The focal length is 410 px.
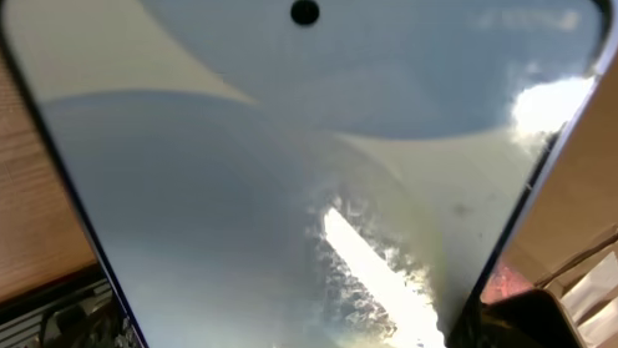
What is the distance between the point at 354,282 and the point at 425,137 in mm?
34

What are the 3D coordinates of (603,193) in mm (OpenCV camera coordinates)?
(572, 39, 785)

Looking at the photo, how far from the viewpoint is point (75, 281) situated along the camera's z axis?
1.219 feet

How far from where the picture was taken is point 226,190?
67 mm

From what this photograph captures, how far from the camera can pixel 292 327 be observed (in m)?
0.089

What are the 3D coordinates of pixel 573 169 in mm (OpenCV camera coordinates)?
(526, -10, 804)

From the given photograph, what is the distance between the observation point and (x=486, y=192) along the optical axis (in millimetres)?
68

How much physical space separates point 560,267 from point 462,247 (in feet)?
3.145

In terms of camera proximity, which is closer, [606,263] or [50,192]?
[50,192]

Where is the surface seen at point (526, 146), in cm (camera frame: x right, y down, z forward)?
(3.3, -0.4, 6.2)

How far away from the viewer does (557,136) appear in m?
0.062

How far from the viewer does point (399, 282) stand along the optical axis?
0.081 meters

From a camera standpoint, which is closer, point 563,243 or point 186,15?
point 186,15

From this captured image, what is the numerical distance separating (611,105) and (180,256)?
35.27 inches

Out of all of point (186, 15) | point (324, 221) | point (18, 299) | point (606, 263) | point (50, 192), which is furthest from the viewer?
point (606, 263)

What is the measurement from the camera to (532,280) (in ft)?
2.977

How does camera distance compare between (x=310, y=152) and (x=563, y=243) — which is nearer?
(x=310, y=152)

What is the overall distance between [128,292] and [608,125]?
90.4 cm

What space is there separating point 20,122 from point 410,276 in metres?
0.231

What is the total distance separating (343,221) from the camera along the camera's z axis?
0.071 metres

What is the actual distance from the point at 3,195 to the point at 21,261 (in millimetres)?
88

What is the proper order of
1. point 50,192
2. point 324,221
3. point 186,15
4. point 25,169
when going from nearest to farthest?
point 186,15, point 324,221, point 25,169, point 50,192

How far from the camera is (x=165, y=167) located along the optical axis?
0.064 m
